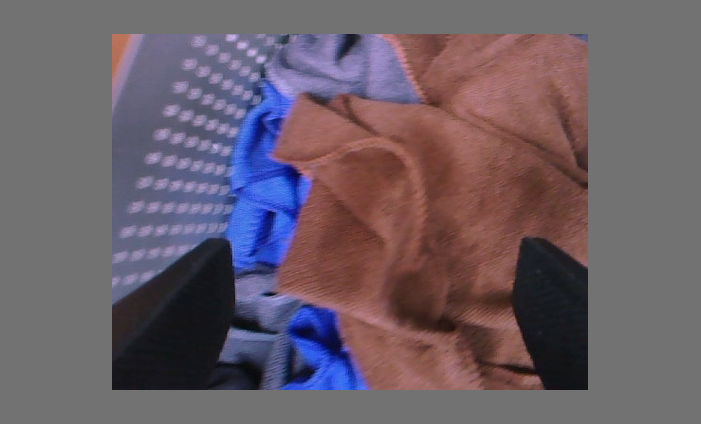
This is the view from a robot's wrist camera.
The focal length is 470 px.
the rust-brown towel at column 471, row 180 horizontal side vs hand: right
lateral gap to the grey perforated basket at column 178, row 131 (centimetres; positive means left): 8.2
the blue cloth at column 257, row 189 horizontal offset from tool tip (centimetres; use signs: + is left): 6.2
